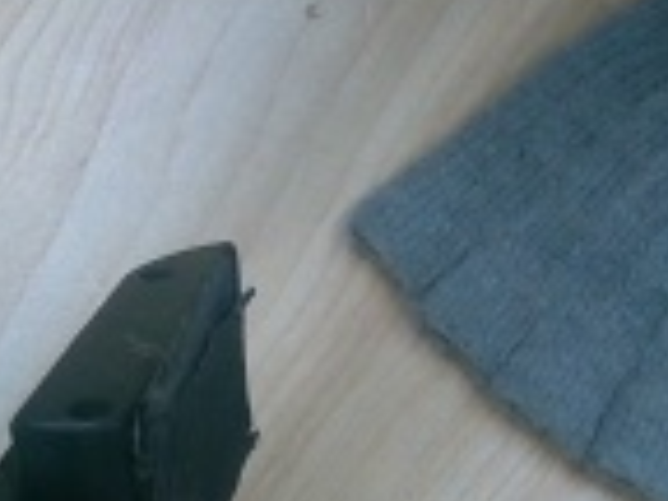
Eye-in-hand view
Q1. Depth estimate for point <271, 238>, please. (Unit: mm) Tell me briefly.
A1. About 219 millimeters from the camera.

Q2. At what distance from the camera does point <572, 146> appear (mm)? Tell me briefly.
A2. About 227 millimeters from the camera.

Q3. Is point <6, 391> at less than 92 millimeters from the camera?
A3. nope

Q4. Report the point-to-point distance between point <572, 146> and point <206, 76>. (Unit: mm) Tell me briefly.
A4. Around 83 millimeters.

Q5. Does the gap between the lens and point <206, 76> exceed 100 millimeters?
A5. yep

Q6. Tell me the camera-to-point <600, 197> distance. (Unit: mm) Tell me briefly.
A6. Depth: 223 millimeters.

